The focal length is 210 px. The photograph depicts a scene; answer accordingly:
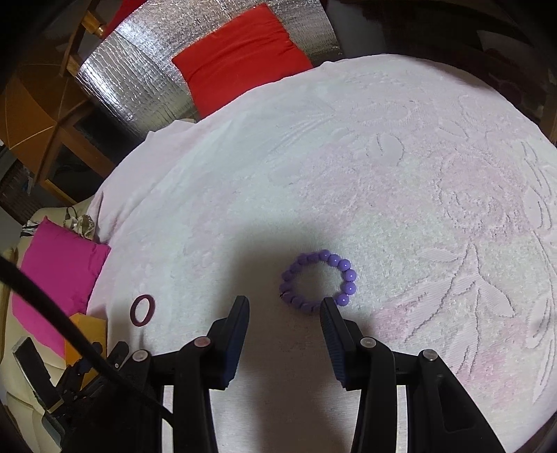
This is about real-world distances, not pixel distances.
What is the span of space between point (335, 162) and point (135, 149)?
629 millimetres

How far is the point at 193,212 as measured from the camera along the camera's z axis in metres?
0.288

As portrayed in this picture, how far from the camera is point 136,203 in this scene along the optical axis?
0.460m

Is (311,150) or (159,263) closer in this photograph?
(311,150)

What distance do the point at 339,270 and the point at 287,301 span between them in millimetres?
48

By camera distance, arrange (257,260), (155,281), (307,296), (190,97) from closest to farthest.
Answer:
(307,296) < (257,260) < (155,281) < (190,97)

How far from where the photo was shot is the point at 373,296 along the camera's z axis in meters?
0.143

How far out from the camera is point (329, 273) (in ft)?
0.544

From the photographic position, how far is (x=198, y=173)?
13.47 inches

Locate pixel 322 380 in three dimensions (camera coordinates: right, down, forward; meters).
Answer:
(0.029, 0.097, 0.130)

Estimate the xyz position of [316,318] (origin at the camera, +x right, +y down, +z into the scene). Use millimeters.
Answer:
(26, 54, 154)

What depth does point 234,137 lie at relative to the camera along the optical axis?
0.351 metres

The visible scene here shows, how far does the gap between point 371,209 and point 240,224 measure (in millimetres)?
138

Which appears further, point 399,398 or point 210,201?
point 210,201

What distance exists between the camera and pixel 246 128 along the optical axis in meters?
0.351

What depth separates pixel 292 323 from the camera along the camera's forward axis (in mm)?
160

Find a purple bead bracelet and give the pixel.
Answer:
(318, 281)

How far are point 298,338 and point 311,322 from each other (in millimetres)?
16
